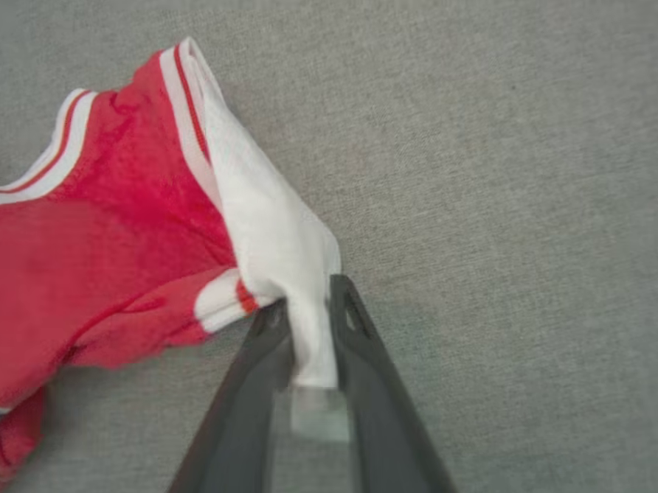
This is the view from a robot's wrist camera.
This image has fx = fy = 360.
From where this photo was taken, how far away is the point at <17, 197>?
a. 29 cm b. 61 cm c. 14 cm

c

Looking at this photo, what's the depth of the point at <414, 378>?
a. 31 cm b. 14 cm c. 21 cm d. 45 cm

b

Estimate the camera's range to the point at <60, 45>.
a. 9 cm b. 18 cm c. 4 cm d. 2 cm

b

